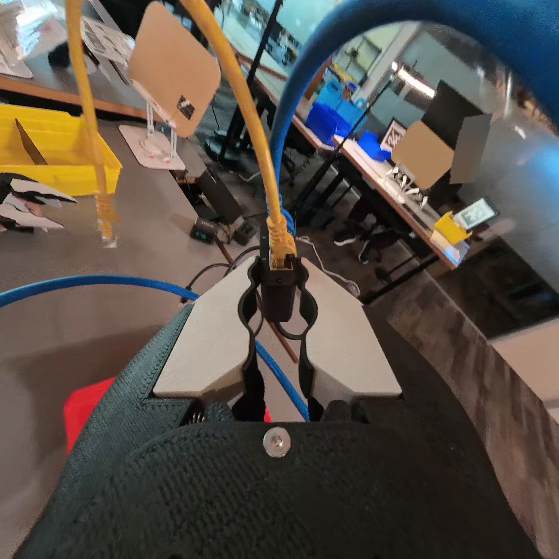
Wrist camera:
Of pixel (541, 456) and pixel (551, 356), is the latter farther from the camera? (Y/N)

Y.

What's the camera's distance to pixel (550, 427) in centimeters?

In this image, the depth of pixel (550, 427) is roughly 280cm.

What's the range from the camera to pixel (81, 327) in centimeters?

Judging by eye, pixel (81, 327) is 48cm from the camera.

Is the separation between pixel (363, 260) and the camera under 400cm? (Y/N)

Y.

closer to camera: pixel (265, 354) or pixel (429, 264)?

For pixel (265, 354) versus pixel (429, 264), closer to the camera is pixel (265, 354).

How far apart are pixel (541, 456) and pixel (429, 264) in real space, point to point in centimeters?

Pixel (541, 456) and pixel (429, 264) are 245cm apart.

